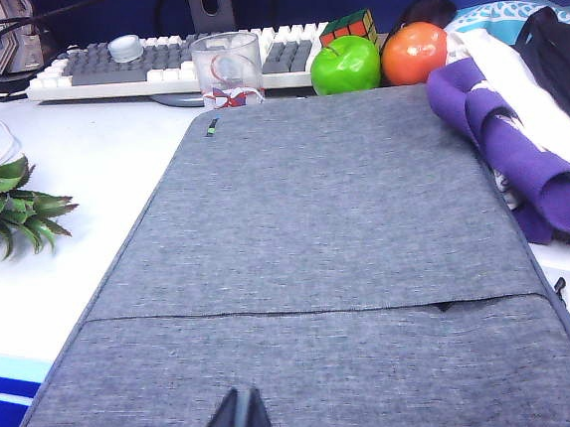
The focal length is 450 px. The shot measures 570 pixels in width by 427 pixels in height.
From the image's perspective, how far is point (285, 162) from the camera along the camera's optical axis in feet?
1.379

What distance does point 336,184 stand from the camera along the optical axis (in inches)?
14.97

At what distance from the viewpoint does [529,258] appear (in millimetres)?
280

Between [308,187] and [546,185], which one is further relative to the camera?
[308,187]

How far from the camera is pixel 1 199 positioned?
36.5cm

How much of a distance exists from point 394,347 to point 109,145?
17.35 inches

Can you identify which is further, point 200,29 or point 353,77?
point 200,29

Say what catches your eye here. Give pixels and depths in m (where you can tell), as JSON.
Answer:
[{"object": "keyboard", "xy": [161, 65], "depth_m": 0.661}, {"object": "green fruit", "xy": [346, 65], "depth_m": 0.513}, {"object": "clear cup", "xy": [228, 68]}, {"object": "bag", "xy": [329, 242], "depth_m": 0.320}]

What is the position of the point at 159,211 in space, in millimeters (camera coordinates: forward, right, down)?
(380, -105, -2)

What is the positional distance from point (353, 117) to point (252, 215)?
0.576ft

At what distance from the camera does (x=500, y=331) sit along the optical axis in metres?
0.244

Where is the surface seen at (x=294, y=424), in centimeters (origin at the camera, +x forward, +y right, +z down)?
(21.5, 0.5, 10.1)

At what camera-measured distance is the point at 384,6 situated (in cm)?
68.6

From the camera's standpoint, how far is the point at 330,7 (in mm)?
698

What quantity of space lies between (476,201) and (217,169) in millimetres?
227

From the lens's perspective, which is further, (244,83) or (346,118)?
(244,83)

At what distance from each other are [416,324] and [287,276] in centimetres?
8.6

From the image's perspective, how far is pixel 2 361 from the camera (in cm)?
29.0
